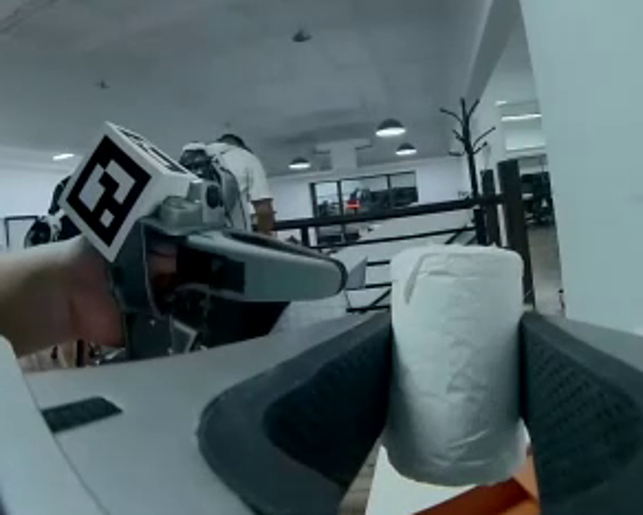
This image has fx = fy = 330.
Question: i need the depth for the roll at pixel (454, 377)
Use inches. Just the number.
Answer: 4.1

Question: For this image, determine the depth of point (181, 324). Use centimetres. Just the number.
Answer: 25.2

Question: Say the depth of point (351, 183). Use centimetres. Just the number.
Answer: 543.3

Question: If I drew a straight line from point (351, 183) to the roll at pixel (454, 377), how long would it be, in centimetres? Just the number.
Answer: 548.1

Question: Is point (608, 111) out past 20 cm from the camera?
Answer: Yes.

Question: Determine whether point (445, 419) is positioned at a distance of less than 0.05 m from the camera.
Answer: No.

